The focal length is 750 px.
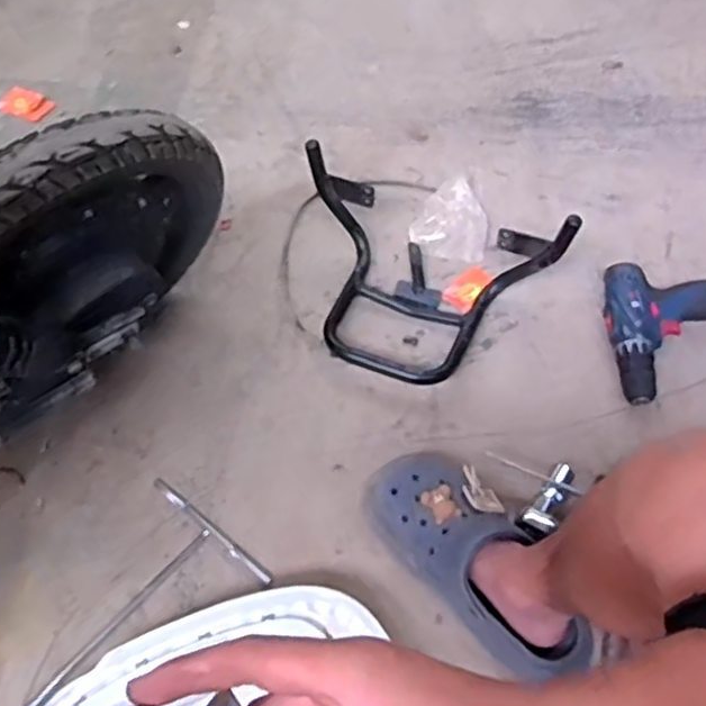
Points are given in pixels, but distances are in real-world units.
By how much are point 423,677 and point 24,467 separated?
28.33 inches

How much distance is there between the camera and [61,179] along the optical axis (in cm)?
61.9

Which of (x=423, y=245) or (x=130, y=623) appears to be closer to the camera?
(x=130, y=623)

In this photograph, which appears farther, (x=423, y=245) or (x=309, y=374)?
(x=423, y=245)

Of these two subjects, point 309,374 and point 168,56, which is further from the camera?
point 168,56

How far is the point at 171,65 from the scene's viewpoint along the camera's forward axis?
1.224 metres

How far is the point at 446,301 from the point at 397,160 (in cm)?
26.6

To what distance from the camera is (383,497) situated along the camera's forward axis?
0.771 meters

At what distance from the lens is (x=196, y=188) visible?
2.610 feet

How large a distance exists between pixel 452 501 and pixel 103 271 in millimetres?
416

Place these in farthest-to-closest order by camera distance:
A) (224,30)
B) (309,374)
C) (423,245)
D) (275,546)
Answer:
(224,30), (423,245), (309,374), (275,546)

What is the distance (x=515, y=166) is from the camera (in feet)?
3.502

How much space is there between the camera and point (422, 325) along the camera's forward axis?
93.8 cm

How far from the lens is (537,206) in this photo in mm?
1033

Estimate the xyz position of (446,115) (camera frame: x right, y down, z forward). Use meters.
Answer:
(0.146, -0.369, 1.152)

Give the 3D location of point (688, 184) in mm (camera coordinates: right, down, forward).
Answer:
(474, -237, 1043)

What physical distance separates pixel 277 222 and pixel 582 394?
0.477 meters

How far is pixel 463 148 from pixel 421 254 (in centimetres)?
22.7

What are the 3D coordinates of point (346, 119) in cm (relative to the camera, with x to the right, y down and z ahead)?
(-0.9, -36.2, 115.5)

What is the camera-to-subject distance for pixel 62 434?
87.9 centimetres

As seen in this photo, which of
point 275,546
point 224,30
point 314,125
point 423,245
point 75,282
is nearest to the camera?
point 75,282

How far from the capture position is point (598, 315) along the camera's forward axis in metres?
0.926

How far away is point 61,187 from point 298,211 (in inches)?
18.66
